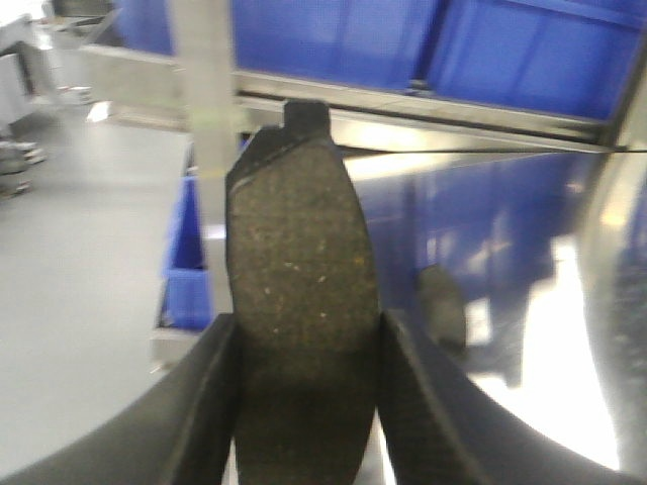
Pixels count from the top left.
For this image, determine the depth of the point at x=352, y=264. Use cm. 10.9
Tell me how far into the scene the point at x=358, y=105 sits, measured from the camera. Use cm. 72.1
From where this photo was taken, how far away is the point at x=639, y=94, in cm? 70.6
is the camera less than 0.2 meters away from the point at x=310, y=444 yes
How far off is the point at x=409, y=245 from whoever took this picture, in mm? 538
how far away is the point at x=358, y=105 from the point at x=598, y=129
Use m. 0.386
